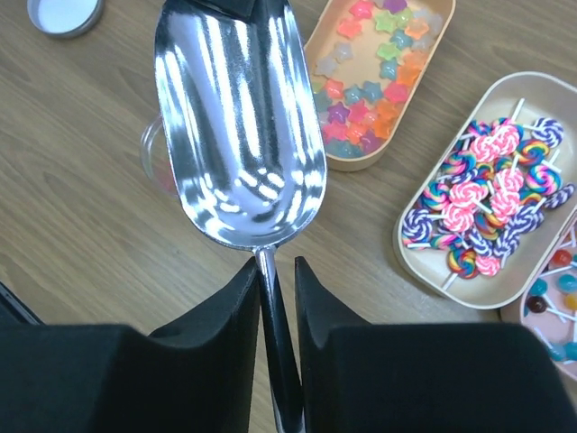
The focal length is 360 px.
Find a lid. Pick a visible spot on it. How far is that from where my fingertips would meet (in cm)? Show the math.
Where the fingertips would meet: at (276, 265), depth ~ 14.9 cm
Lid: at (63, 18), depth ~ 38.9 cm
Ahead = object depth - fingertip depth = 38.9 - 14.9 = 24.0 cm
Right of the fingertips ~ -24.7 cm
Down from the fingertips ~ -24.2 cm
Straight-line distance = sqrt(ahead**2 + right**2 + down**2) = sqrt(24.0**2 + (-24.7)**2 + (-24.2)**2) = 42.1 cm
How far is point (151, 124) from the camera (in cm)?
36.0
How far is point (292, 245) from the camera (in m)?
0.32
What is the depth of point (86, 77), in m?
0.38
